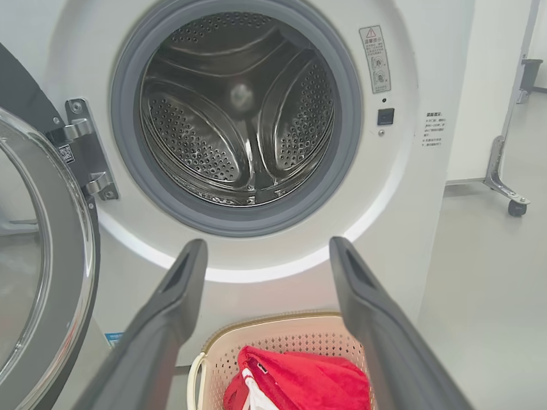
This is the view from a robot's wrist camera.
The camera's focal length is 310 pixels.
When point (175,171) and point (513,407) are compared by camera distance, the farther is point (513,407).
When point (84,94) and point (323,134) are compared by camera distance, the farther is point (323,134).
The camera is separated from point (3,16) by 31.8 centimetres.
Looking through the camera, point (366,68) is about 38.9 centimetres away.
